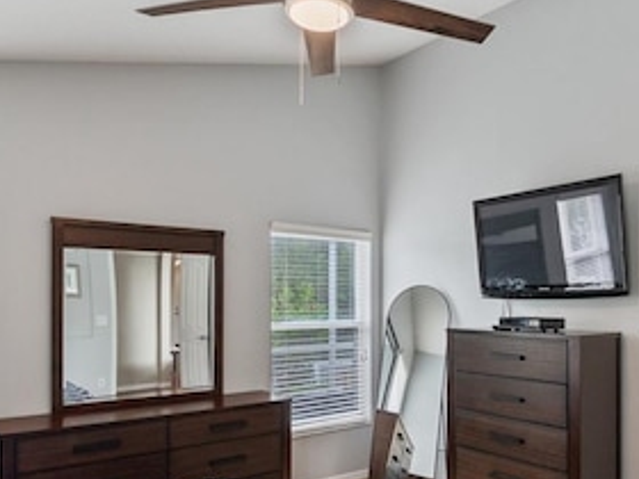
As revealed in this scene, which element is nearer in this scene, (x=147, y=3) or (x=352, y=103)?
(x=147, y=3)

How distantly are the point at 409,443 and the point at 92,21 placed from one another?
3019 millimetres

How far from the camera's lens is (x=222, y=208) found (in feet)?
13.1

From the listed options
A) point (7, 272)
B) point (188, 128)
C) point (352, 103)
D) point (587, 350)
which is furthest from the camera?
point (352, 103)

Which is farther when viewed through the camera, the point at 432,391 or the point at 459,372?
the point at 432,391

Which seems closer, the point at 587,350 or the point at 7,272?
the point at 587,350

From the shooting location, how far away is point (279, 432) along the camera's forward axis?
11.8 ft

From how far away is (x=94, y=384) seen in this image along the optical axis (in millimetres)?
3469

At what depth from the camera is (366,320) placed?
4575 mm

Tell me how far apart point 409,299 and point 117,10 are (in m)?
2.52

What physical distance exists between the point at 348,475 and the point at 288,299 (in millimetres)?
1387

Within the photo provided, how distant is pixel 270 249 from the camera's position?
165 inches

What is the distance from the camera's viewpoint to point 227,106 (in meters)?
4.08

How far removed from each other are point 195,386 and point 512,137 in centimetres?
248

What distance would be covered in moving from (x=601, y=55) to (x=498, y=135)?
2.50ft

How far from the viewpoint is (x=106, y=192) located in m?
3.61

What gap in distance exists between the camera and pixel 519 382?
9.82 feet

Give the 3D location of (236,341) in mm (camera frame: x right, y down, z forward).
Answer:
(-526, 681, 3992)

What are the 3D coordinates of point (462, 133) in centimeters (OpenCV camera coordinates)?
(97, -69, 403)

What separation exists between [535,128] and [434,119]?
0.87 m

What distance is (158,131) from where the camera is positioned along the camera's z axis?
382cm

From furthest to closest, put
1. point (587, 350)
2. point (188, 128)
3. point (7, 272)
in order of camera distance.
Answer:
1. point (188, 128)
2. point (7, 272)
3. point (587, 350)

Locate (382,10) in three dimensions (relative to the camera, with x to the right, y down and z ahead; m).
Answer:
(0.23, -0.76, 2.12)
